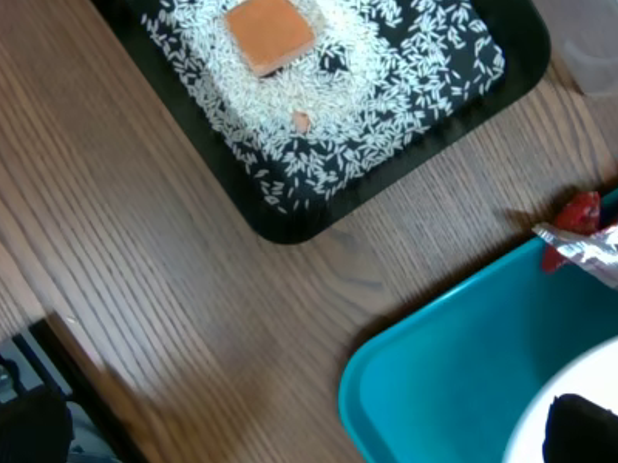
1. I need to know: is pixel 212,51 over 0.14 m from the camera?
Yes.
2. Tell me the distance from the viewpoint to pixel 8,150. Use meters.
0.317 m.
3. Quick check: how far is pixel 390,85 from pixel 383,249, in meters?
0.100 m.
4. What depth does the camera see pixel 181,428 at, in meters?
0.343 m.
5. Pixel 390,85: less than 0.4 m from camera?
Yes.
